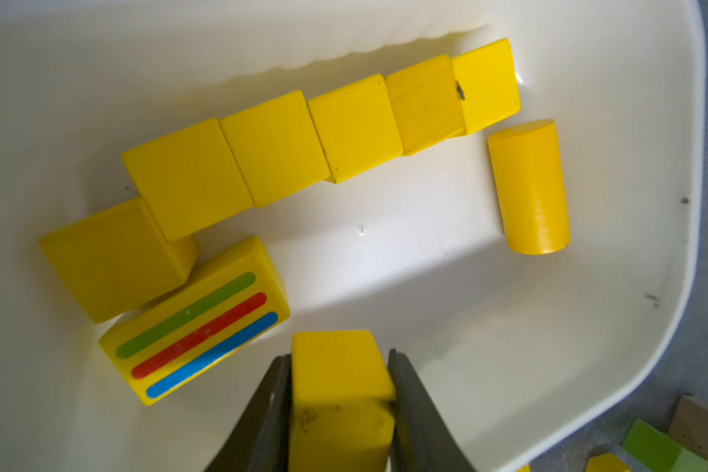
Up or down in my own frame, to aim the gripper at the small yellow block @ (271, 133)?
up
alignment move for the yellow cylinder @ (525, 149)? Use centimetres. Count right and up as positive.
[9.1, 5.2]
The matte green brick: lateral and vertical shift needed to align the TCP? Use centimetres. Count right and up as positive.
[25.9, -18.0]
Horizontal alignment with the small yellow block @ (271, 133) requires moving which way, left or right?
left
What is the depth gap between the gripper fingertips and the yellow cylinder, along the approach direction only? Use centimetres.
7.2
